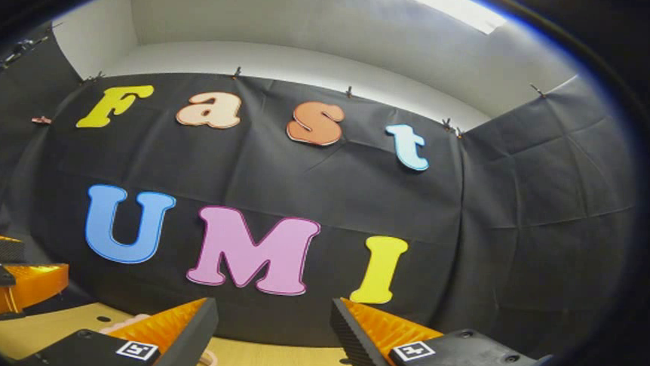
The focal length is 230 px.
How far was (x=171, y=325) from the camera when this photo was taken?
0.235 feet

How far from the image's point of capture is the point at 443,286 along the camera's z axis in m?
0.81

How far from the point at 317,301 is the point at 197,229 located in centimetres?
46.2

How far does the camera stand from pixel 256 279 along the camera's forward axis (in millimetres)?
598

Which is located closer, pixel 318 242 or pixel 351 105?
pixel 318 242

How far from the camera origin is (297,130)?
78.7cm

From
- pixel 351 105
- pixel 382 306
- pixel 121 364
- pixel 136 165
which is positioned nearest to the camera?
pixel 121 364

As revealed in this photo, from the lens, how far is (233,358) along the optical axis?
18.95 inches

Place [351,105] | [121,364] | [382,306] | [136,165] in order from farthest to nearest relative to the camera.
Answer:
[351,105]
[382,306]
[136,165]
[121,364]

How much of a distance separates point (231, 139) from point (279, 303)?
24.38 inches

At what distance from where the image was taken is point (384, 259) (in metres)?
0.74

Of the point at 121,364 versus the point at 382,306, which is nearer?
the point at 121,364

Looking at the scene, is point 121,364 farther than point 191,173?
No

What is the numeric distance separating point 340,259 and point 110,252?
790mm

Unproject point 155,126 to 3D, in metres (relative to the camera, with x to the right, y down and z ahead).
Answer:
(-0.562, -0.266, 0.611)

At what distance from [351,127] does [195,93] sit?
2.003ft

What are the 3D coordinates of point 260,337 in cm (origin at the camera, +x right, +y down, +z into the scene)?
(-18.7, 57.1, 56.3)

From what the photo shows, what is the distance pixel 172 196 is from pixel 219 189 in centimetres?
15.9

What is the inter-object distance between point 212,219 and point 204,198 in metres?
0.08

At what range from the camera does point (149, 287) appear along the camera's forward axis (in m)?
0.49

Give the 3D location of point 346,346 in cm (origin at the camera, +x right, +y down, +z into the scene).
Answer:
(1.8, 9.8, 9.4)

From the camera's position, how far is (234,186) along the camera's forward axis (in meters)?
0.65

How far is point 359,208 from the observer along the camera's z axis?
0.76 meters
